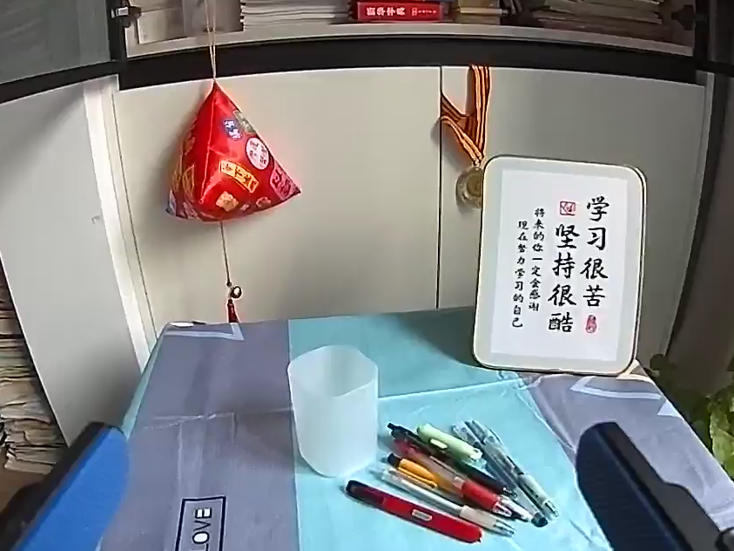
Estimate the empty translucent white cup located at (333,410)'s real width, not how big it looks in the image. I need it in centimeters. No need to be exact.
7 cm
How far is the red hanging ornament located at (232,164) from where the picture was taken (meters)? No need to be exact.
0.70 m
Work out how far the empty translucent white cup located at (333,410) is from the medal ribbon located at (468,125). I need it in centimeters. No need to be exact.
56 cm
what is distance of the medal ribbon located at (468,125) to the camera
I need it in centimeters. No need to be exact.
82 cm
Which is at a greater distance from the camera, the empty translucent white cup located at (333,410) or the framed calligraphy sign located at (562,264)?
the framed calligraphy sign
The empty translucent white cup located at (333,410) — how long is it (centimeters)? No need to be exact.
12 cm
